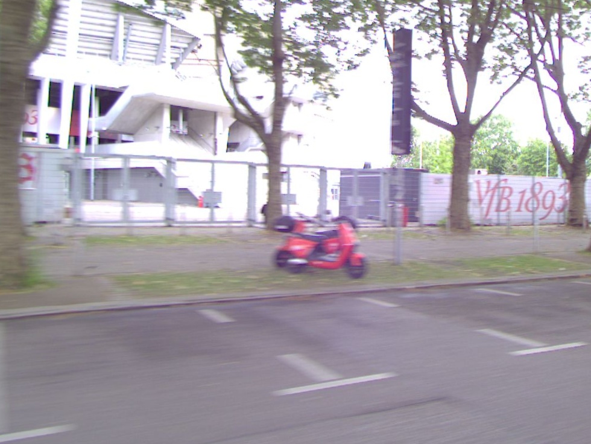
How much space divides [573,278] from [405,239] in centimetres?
683

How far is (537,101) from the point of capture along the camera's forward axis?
2423 centimetres

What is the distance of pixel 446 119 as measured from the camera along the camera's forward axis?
22177 mm

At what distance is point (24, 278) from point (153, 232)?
27.1 feet

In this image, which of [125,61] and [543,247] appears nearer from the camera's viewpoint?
[543,247]

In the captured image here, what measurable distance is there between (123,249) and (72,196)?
28.7 ft

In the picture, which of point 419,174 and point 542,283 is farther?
point 419,174

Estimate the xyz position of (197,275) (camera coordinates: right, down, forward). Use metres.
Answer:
(-1.71, 0.89, 10.83)

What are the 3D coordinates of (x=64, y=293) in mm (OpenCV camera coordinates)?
(-3260, 971, 8935)

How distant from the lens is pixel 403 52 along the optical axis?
1272 centimetres

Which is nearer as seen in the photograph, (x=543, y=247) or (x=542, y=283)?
(x=542, y=283)

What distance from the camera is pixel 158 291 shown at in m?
9.27

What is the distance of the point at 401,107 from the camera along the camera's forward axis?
12.6m

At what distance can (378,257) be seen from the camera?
13.3 m

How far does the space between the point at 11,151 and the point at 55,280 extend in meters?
2.07

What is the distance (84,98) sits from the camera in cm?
6598

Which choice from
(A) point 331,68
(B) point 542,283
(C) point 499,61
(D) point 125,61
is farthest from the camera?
(D) point 125,61

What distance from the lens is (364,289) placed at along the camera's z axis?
9.91 metres

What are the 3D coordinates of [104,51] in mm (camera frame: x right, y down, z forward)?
(-23961, -20769, 76817)

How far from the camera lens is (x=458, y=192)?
2158 centimetres

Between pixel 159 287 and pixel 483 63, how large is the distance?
2383 cm

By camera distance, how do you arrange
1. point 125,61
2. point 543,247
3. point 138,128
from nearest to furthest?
point 543,247
point 138,128
point 125,61

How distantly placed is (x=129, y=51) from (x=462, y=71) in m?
63.7
